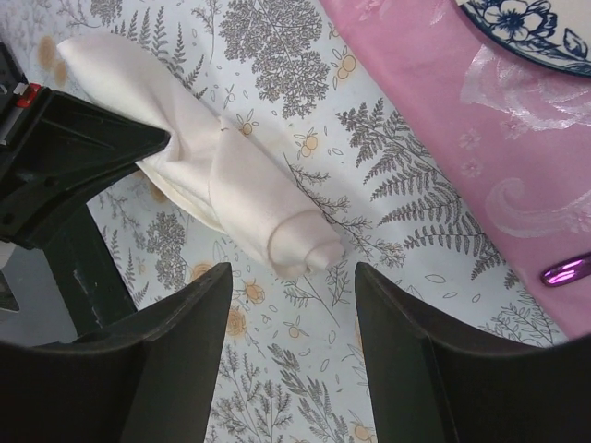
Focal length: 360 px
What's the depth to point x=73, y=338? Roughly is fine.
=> about 0.47 m
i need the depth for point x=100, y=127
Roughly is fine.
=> about 0.25 m
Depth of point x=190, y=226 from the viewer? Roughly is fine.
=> about 0.34 m
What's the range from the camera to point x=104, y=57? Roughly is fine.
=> about 0.24 m
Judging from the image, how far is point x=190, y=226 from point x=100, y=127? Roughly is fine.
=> about 0.12 m
